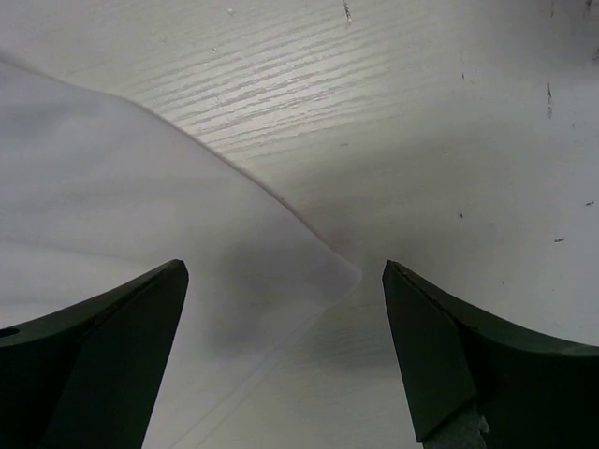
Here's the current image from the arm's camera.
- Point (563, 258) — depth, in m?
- About 0.185m from the camera.
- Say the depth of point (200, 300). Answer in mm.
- The camera is 199mm from point (200, 300).
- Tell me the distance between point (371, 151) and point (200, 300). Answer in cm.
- They're about 11.9cm apart.
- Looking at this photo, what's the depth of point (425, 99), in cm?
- 17.0cm or so.
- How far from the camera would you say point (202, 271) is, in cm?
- It's about 19.5cm away.
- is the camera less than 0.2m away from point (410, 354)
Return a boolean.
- True
